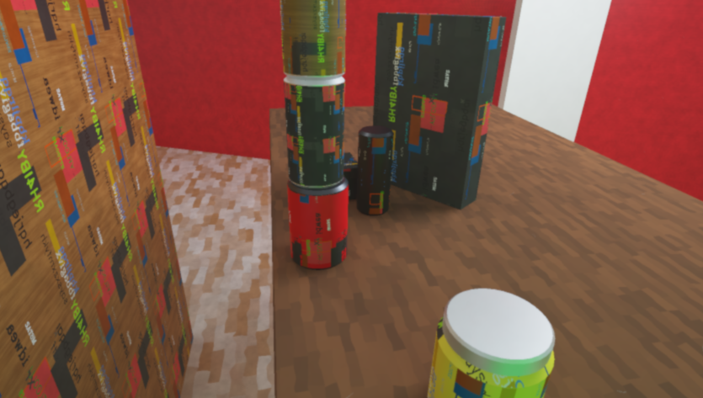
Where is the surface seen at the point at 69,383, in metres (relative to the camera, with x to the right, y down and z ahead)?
(-0.479, 0.313, 0.697)

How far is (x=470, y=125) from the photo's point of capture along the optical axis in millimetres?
616

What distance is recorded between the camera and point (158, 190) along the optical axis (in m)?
1.284

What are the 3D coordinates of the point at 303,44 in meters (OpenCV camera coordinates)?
(-0.047, -0.152, 0.402)

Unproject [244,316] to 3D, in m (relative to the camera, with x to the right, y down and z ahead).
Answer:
(-0.452, 0.499, 1.738)

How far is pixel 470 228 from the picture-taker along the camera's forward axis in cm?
62.0

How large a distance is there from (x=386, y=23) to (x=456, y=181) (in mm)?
279

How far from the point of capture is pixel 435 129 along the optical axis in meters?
0.659

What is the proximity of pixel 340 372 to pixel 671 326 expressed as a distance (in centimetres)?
35.7

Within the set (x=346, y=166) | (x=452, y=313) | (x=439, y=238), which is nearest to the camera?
(x=452, y=313)

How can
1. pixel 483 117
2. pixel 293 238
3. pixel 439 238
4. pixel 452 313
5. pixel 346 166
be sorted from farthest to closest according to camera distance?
pixel 346 166 → pixel 483 117 → pixel 439 238 → pixel 293 238 → pixel 452 313

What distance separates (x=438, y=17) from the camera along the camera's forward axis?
59.8cm

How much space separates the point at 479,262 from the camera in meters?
0.539

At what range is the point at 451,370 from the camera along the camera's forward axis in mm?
289

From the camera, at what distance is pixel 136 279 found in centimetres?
104.5

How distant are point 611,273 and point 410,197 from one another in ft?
1.037

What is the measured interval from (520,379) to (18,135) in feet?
2.356

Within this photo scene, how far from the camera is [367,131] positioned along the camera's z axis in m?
0.603

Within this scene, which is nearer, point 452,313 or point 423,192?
point 452,313

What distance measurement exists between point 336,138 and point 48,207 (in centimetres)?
52.8

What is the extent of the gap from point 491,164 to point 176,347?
3.815ft

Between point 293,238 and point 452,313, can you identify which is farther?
point 293,238

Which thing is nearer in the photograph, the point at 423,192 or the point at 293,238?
the point at 293,238
